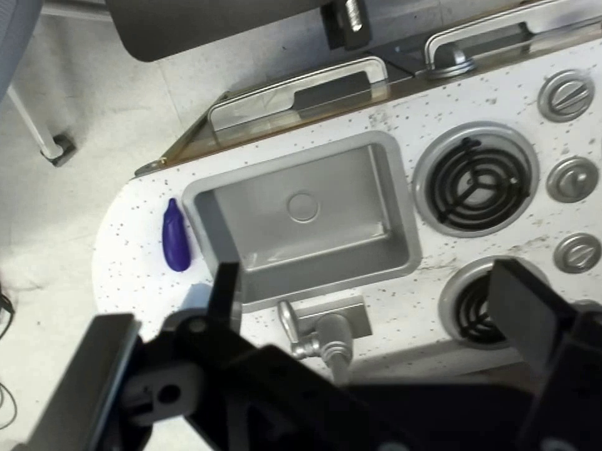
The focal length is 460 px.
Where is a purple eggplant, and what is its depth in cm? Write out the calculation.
Position in the image: (173, 233)
Endpoints: (168, 203), (180, 271)
Size in the image = √((180 - 168)² + (271 - 203)²) = 69 px
True size ≈ 7.9 cm
Distance = focal length × true size / size in the image = 460 × 7.9 / 69 = 52.7 cm
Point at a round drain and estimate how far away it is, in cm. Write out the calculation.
Position in the image: (301, 205)
Endpoints: (287, 207), (319, 207)
Size in the image = 319 - 287 = 32 px
True size ≈ 4.1 cm
Distance = focal length × true size / size in the image = 460 × 4.1 / 32 = 58.9 cm
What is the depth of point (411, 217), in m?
0.53
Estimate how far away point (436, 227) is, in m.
0.52
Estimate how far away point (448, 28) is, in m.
0.57
